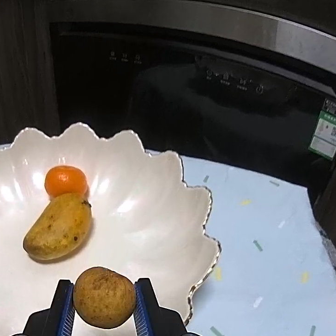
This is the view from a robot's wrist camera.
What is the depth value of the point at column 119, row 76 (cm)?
About 52.0 centimetres.

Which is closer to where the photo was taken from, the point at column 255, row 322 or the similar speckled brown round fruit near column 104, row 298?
The similar speckled brown round fruit near column 104, row 298, I think.

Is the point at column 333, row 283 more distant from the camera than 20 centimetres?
Yes.

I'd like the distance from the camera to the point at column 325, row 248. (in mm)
Looks like 285 millimetres.

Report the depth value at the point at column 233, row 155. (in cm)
48.5 centimetres, roughly.

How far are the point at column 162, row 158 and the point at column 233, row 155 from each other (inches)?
Approximately 8.9 inches.

